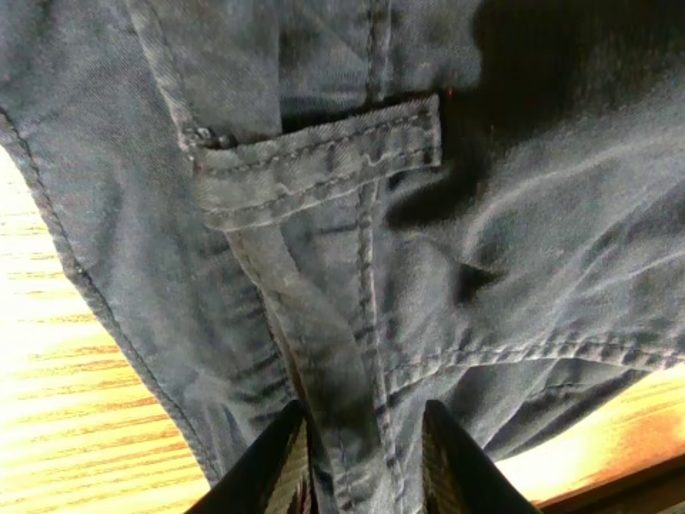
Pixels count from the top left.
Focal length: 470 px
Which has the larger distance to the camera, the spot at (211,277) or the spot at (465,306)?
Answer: spot at (465,306)
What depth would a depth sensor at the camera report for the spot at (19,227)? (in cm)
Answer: 9.1
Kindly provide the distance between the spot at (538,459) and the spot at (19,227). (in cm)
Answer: 25.6
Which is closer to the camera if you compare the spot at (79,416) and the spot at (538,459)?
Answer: spot at (79,416)
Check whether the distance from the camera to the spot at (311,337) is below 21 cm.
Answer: yep
